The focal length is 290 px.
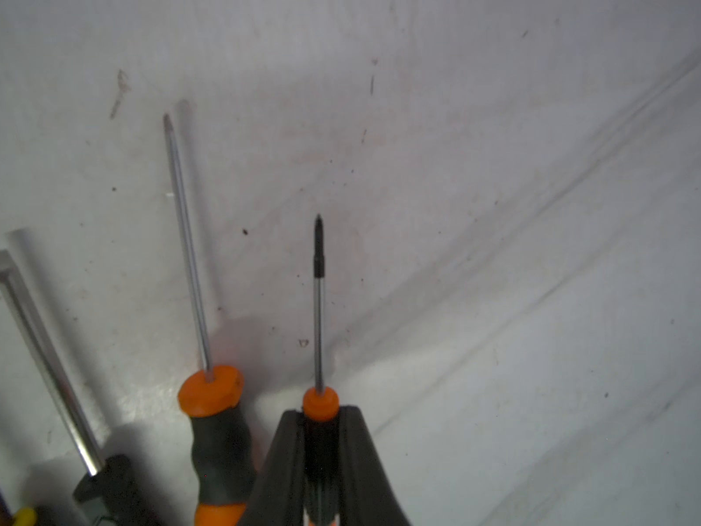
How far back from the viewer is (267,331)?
10.1 centimetres

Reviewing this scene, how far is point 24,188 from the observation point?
0.235 feet

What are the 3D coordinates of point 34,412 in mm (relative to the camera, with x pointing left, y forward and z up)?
(101, 84, -45)

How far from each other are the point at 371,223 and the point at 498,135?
0.177 feet

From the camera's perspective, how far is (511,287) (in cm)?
12.6

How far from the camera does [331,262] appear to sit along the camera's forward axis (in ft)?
0.334

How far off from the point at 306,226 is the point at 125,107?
0.197 ft

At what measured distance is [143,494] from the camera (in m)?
0.101

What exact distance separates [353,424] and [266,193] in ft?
0.219

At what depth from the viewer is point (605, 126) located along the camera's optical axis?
0.122 m

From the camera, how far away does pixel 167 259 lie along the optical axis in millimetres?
86

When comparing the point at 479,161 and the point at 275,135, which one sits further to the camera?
the point at 479,161

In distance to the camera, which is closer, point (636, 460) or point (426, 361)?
point (426, 361)

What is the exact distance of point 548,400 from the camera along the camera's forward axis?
14.6 cm

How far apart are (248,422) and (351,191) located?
0.283ft

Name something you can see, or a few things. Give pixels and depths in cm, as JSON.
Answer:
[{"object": "slim screwdriver", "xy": [319, 314], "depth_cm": 10.5}]

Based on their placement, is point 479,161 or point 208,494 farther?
point 479,161

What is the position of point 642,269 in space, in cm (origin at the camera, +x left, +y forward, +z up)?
(-12.7, 14.4, -0.3)
